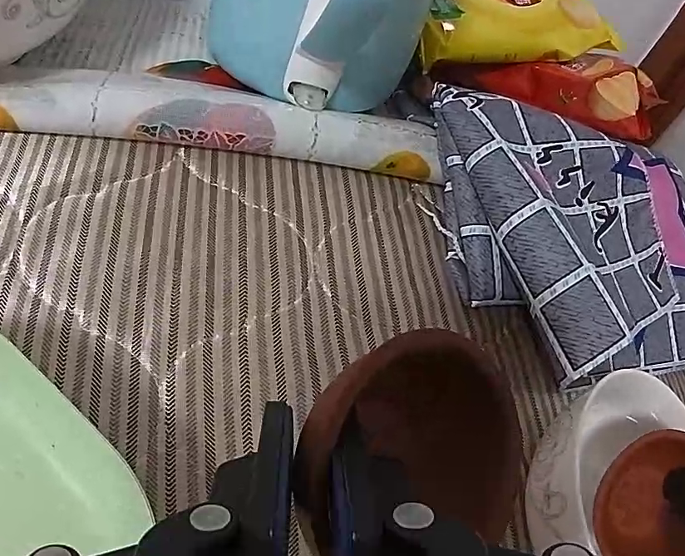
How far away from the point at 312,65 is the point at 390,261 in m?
0.121

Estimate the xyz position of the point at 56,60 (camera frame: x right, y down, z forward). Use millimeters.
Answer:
(-185, -145, 275)

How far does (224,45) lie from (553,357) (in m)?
0.267

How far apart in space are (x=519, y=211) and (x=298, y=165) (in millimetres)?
129

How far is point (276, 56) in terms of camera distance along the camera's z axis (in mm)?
280

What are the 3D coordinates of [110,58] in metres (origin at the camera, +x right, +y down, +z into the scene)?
(-0.152, -0.148, 0.294)

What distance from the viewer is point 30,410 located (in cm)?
14.5

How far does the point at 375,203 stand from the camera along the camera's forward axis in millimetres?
302

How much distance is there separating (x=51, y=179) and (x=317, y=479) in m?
0.213

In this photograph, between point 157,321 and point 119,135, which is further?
point 119,135

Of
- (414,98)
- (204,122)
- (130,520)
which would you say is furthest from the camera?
(414,98)

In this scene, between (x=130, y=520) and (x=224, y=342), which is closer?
(x=130, y=520)

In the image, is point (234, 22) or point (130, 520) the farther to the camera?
point (234, 22)

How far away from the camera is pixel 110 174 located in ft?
0.796

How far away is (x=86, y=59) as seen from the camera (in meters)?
0.285

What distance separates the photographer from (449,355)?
0.125 metres

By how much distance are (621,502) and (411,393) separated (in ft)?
0.456

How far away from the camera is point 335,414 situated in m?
0.102

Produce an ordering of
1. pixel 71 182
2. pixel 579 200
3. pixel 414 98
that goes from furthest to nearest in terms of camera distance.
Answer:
pixel 414 98 → pixel 579 200 → pixel 71 182

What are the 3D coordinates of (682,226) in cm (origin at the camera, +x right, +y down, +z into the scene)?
(27.3, -4.2, 34.3)

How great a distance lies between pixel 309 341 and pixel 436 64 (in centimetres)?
24.1

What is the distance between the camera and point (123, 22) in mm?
322

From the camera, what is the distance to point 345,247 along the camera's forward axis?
0.899 ft
